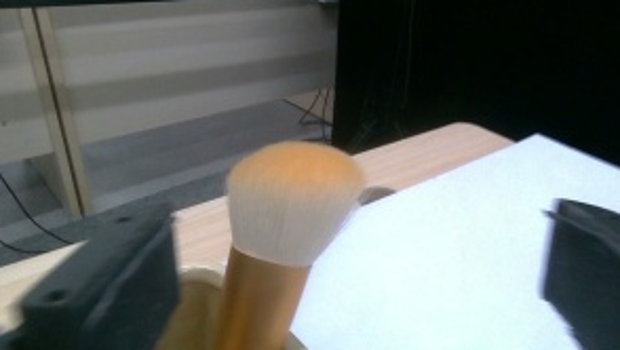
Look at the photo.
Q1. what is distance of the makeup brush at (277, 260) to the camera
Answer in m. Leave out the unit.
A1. 0.115

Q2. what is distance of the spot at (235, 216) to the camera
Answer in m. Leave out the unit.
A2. 0.118

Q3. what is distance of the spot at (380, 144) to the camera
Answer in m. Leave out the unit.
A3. 1.563

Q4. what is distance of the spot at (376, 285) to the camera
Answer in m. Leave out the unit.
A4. 0.310

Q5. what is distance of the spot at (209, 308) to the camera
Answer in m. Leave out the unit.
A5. 0.161

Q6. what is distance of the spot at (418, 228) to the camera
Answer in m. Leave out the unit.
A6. 0.371

